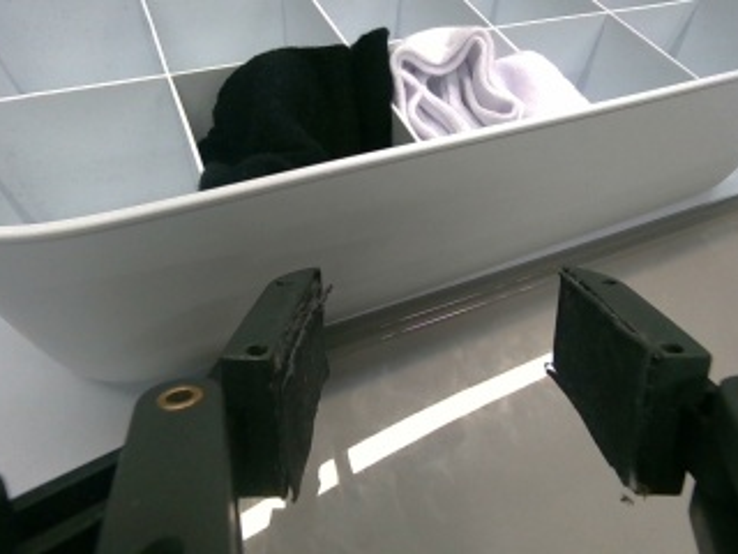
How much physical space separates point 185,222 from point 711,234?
0.22 m

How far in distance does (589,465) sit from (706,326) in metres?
0.08

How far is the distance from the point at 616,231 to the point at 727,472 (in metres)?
0.16

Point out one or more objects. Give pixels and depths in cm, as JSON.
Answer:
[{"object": "shiny metal tray", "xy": [732, 266], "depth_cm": 20.2}, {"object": "black sock", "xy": [298, 105], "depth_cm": 14.4}, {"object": "white divided organiser", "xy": [386, 231], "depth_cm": 13.4}, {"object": "white sock", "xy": [478, 79], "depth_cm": 15.8}]

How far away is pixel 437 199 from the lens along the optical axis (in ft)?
0.43

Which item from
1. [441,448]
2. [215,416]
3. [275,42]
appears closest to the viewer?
[215,416]

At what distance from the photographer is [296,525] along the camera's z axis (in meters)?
0.13

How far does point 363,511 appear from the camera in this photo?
0.14 m

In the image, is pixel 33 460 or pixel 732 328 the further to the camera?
pixel 732 328

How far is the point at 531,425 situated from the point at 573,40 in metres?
0.17

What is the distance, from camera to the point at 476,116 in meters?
0.16

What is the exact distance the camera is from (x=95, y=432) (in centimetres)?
14.6

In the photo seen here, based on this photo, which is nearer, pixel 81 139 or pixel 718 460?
pixel 718 460

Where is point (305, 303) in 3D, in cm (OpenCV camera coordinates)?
(-1.1, 0.5, 8.7)

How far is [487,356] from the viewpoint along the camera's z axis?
169mm

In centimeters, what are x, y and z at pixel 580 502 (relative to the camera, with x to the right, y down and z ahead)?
(6.2, 6.6, 14.2)

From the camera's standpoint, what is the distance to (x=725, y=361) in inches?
6.87

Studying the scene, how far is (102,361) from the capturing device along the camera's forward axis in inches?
5.38
